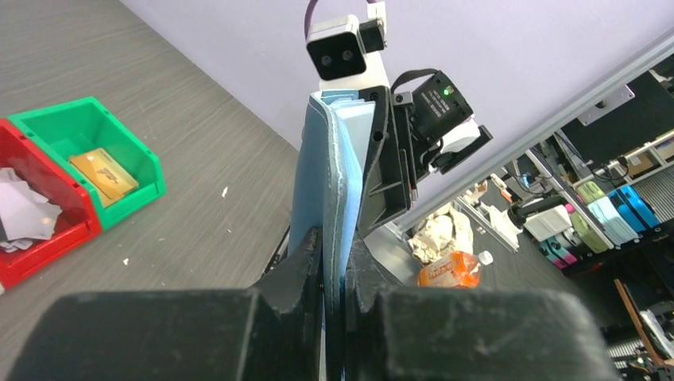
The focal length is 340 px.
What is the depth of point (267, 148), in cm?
85.6
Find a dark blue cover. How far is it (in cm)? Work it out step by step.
Pixel: (635, 210)
Edge pixels: (623, 218), (643, 200)
Span in the image = √((643 - 623)² + (218 - 200)²) = 27 px
Physical span ≈ 28.1 cm
Distance = focal length · physical span / span in the image = 340 · 28.1 / 27 = 353.9 cm
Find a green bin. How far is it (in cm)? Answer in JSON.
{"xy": [73, 127], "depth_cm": 53.4}
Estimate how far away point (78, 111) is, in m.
0.518
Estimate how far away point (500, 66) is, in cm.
72.3
